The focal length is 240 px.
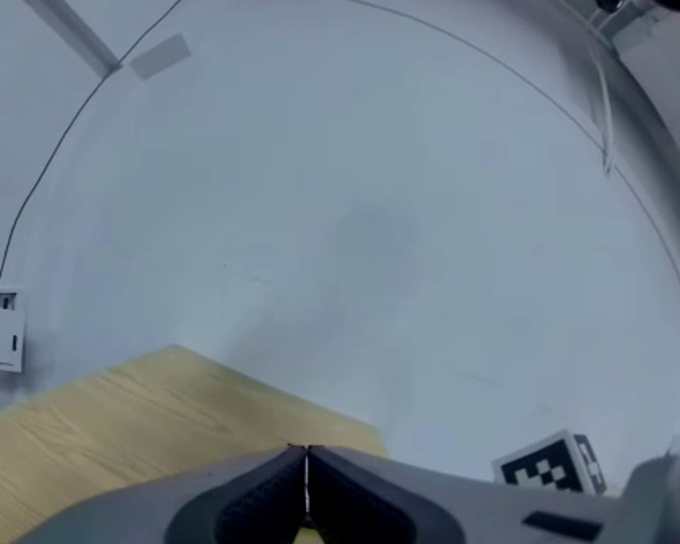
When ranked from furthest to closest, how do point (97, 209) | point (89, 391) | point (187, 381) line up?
point (97, 209) > point (187, 381) > point (89, 391)

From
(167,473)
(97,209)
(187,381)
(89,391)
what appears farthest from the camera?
(97,209)

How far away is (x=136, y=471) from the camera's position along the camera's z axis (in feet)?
0.51

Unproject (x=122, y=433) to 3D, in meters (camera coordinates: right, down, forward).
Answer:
(-0.277, 0.197, 0.192)

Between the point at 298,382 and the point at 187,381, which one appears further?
the point at 298,382

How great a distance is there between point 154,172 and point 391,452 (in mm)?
1060

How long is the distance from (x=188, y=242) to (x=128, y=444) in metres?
0.51

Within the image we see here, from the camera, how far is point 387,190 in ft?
2.13

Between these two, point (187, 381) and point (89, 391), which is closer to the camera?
point (89, 391)

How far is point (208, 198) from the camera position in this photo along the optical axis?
59.2 cm

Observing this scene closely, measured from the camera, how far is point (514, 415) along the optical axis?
63.5 cm

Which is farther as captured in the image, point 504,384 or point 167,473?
point 504,384

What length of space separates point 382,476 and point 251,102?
33.35 inches

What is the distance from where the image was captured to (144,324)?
532 millimetres

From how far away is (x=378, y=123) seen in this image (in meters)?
0.67

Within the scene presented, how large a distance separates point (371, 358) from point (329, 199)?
41.9cm

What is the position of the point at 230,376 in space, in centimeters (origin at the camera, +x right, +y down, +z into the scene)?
(-26.1, 24.8, 51.1)

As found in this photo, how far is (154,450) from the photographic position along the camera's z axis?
19.7 cm

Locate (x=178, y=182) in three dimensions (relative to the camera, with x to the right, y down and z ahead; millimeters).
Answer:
(-430, -267, 586)

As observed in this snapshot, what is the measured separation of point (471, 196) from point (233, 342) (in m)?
0.77

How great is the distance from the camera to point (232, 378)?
50.8 centimetres

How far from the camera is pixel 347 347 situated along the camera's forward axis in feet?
1.95

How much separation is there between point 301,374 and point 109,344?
59.1 centimetres
